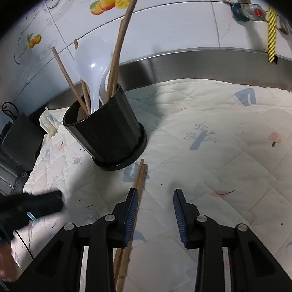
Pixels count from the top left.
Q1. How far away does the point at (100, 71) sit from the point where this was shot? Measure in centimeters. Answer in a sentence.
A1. From the look of it, the point at (100, 71) is 18.6 centimeters from the camera.

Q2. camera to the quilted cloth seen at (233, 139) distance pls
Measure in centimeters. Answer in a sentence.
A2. The distance from the camera to the quilted cloth seen at (233, 139) is 18.8 centimeters.

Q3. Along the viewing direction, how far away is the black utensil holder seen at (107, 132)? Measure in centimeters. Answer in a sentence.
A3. The camera sees the black utensil holder seen at (107, 132) at a depth of 17.8 centimeters.

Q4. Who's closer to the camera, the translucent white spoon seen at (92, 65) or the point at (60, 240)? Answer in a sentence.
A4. Of the translucent white spoon seen at (92, 65) and the point at (60, 240), the one in front from the camera's view is the point at (60, 240).

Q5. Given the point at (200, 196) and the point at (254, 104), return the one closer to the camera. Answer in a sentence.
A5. Weighing the point at (200, 196) against the point at (254, 104) for camera distance, the nearer is the point at (200, 196).

